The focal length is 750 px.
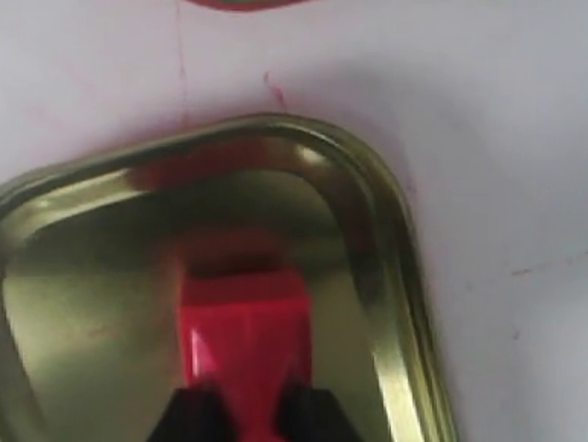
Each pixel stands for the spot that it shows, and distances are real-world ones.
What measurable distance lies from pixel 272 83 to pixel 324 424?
0.064 metres

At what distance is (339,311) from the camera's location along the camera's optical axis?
0.482 feet

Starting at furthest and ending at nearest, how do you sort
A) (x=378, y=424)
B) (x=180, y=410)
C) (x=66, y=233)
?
(x=378, y=424) → (x=66, y=233) → (x=180, y=410)

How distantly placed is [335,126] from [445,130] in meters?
0.022

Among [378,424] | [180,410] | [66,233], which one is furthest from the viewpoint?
[378,424]

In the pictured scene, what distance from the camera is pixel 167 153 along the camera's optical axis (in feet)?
0.436

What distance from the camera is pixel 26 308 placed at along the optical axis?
134 mm

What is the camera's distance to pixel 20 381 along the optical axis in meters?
0.137

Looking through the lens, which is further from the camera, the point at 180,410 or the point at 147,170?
the point at 147,170

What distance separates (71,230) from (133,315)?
0.065 feet

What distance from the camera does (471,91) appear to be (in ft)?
0.476

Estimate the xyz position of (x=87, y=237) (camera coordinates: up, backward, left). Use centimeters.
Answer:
(-0.3, -13.4, 3.7)

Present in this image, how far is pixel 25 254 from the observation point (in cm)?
13.2

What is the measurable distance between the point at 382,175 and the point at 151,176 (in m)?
0.043

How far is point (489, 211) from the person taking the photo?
151 millimetres

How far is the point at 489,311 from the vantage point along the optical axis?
0.511 ft

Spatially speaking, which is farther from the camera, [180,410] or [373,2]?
[373,2]

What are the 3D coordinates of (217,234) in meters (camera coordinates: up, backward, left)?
(-0.003, -0.139, 0.014)

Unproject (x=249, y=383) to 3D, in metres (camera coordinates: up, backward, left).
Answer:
(-0.024, -0.111, 0.007)

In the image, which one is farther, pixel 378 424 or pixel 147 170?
pixel 378 424

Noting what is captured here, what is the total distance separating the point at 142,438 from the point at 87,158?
5.5cm

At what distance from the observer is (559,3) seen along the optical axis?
0.145 metres

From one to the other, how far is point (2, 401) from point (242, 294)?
2.05 inches
